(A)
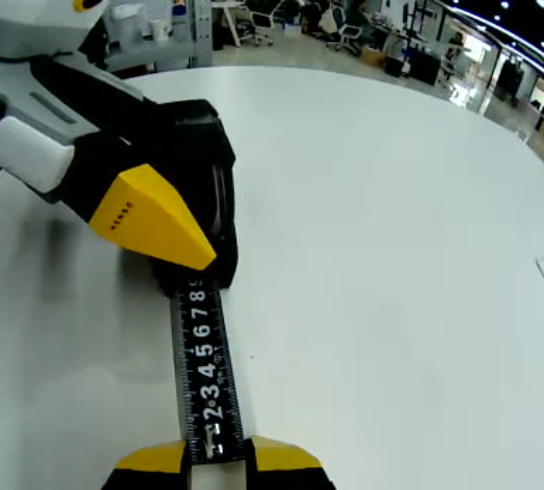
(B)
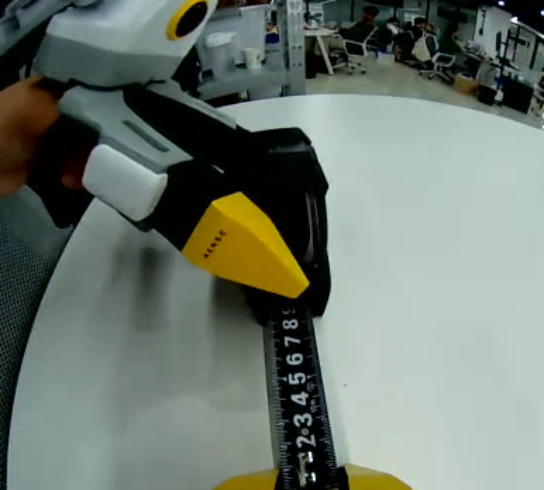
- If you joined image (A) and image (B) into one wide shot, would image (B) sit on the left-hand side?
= yes
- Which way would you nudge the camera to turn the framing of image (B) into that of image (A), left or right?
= right
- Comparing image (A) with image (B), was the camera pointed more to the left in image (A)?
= no
